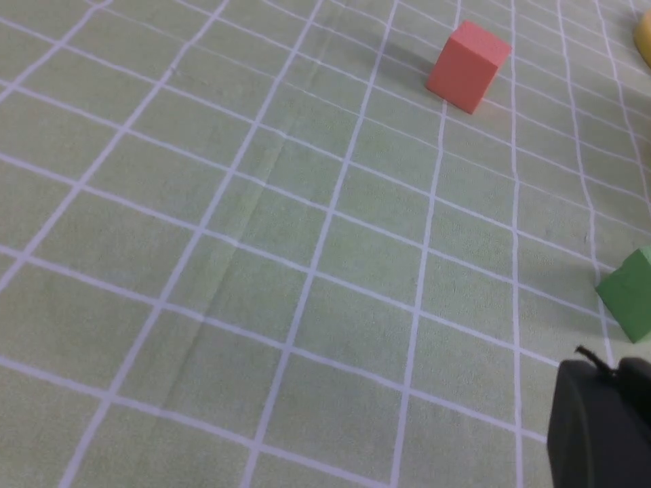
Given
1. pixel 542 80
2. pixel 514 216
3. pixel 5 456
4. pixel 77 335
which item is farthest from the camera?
pixel 542 80

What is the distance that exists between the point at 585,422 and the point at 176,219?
0.690 feet

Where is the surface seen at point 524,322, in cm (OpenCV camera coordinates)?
(9.7, 3.8, 29.3)

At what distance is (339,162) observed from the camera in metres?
0.329

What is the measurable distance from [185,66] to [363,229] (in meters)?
0.137

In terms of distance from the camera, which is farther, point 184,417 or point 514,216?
point 514,216

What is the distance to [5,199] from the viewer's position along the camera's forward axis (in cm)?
25.1

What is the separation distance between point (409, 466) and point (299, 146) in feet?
0.572

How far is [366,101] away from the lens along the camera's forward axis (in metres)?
0.376

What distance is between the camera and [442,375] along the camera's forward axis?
0.258 meters

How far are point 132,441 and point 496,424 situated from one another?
14.1cm

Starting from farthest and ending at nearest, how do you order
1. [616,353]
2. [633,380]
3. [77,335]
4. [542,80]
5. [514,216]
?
1. [542,80]
2. [514,216]
3. [616,353]
4. [77,335]
5. [633,380]

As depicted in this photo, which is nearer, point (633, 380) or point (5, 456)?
point (633, 380)

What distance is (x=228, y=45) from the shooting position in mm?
368

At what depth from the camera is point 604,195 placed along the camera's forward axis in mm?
391

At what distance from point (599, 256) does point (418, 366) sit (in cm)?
15.5

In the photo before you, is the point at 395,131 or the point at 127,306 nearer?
the point at 127,306

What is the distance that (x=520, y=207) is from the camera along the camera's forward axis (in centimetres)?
35.3

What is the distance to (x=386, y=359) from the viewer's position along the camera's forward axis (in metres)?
0.255

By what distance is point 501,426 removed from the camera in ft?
0.821

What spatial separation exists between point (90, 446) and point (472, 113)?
0.310 metres

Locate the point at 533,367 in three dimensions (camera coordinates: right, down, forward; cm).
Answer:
(9.6, 5.7, 27.6)

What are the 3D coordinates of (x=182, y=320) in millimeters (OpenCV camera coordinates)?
(-55, 29, 239)
